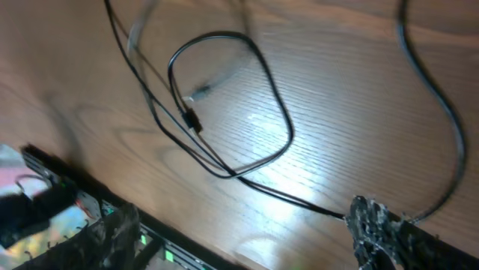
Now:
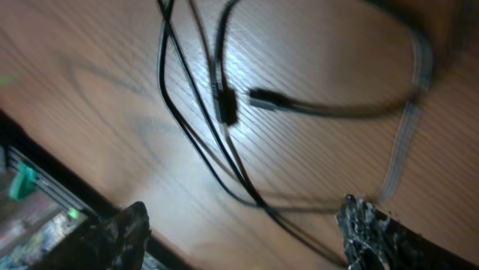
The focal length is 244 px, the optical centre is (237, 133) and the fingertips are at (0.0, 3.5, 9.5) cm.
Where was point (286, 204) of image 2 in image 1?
[247, 169]
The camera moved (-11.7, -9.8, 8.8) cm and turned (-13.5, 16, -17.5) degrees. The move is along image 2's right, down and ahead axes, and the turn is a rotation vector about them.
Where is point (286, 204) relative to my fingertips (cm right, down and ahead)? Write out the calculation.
Same point in image 1: (247, 169)
Lens distortion: small
Without the rotation = (247, 169) rotated by (13.5, -16, 17.5) degrees = (176, 103)
Parallax in x = 176 − 286 = -110 px
Pixels from centre = 176 − 237 = -61 px
Depth = (focal length × move right − pixels from centre × move ahead) / parallax = (244 × (-11.7) − (-61) × 8.8) / (-110) = (-2854.8 − (-536.8)) / (-110) = -2318 / (-110) = 21.1 cm
Right of the camera = (x − centre x) × depth / focal length = (286 − 237) × 21.1 / 244 = 4.2 cm
Down from the camera = (y − centre y) × depth / focal length = (204 − 133) × 21.1 / 244 = 6.1 cm
Offset = (right, down, depth) − fingertips = (4.2, 6.1, 21.1) − (0.0, 3.5, 9.5) = (4.2, 2.6, 11.6) cm
Between the fingers? no
